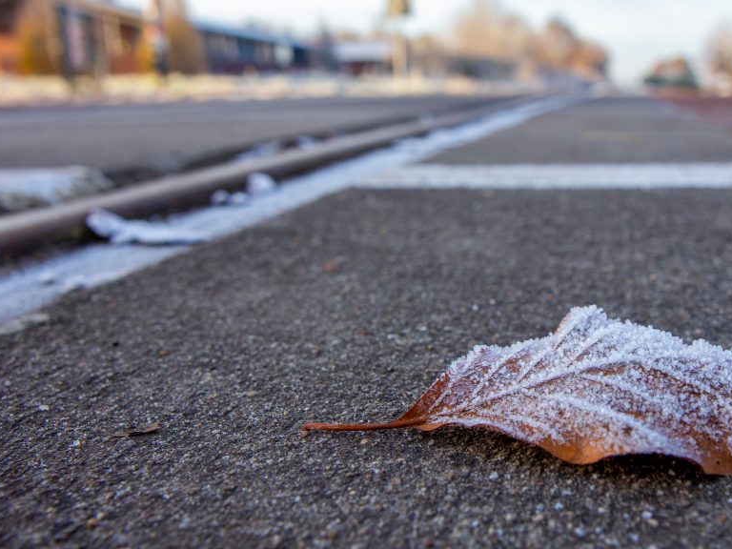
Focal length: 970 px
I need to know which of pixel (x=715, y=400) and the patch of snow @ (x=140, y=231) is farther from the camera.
The patch of snow @ (x=140, y=231), I'd say.

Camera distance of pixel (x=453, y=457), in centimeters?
About 26.6 cm from the camera.

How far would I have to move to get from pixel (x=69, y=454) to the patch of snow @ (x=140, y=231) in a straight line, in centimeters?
It comes to 19.9 cm.

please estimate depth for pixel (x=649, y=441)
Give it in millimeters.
Close to 254 mm.

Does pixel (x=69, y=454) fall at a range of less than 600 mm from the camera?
Yes.

